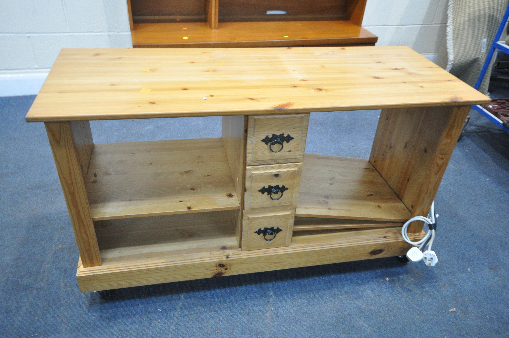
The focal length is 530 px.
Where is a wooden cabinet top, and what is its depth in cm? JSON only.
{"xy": [239, 82], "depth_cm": 137.3}
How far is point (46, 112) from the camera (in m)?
1.179
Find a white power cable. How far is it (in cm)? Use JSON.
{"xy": [424, 240], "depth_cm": 160.7}
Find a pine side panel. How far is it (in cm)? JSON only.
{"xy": [74, 190], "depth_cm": 129.4}
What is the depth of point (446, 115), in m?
1.426
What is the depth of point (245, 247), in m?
1.517
